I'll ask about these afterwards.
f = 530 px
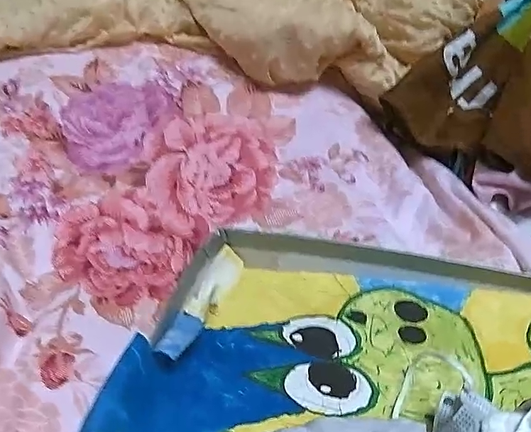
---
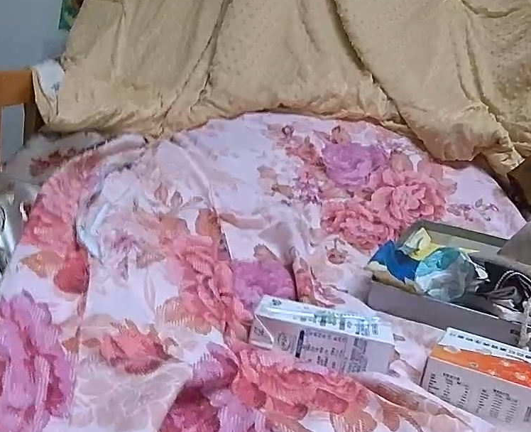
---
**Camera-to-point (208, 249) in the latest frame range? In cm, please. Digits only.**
49.4

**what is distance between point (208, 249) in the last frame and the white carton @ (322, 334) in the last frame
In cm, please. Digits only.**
14.5

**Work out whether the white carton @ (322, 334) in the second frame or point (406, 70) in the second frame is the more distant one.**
point (406, 70) in the second frame

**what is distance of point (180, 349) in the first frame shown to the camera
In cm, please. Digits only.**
30.7

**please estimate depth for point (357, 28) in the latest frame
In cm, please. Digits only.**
112.9

